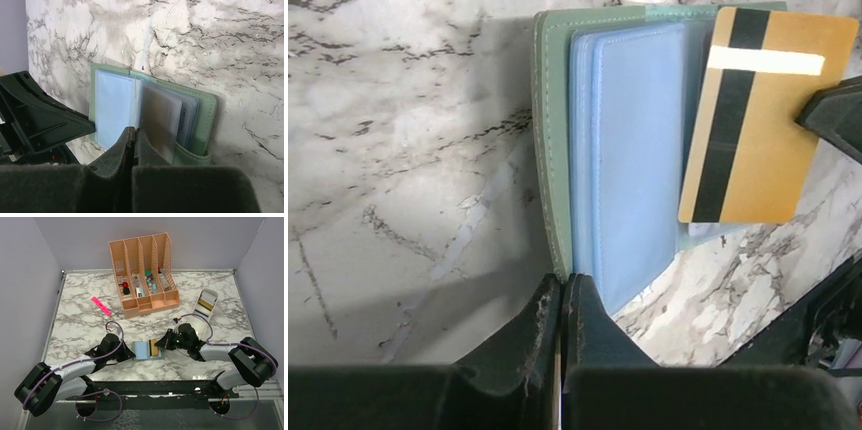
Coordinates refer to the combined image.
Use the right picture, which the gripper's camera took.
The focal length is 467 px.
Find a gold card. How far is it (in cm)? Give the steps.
Pixel: (755, 113)
Opposite edges: (746, 222), (788, 12)
Size in pixels = sqrt((788 - 746)^2 + (222 - 12)^2) = 214 px
Actual size ≈ 8.2 cm
Depth = focal length * actual size / size in pixels = 467 * 8.2 / 214 = 17.9 cm
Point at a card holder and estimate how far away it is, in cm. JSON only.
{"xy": [550, 145], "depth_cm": 12.5}
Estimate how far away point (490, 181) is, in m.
0.137
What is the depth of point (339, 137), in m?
0.105
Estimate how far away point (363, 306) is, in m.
0.121
